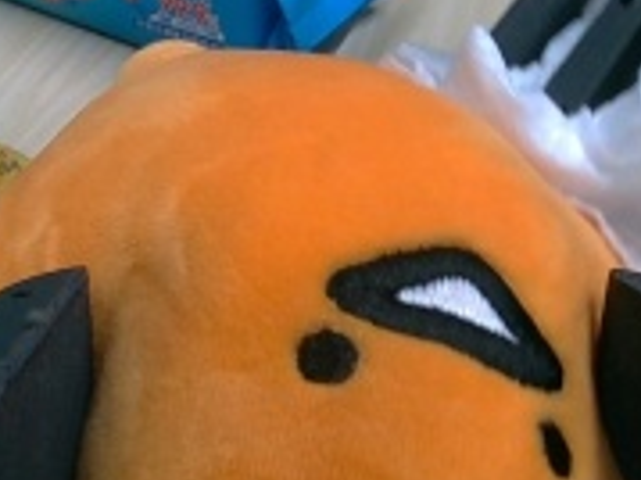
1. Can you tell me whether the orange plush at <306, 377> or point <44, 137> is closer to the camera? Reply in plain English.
That would be the orange plush at <306, 377>.
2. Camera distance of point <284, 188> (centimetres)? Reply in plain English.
About 8.9cm.
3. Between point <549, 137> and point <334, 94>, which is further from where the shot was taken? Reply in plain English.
point <549, 137>
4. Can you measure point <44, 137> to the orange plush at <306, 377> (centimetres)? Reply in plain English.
roughly 20.5cm
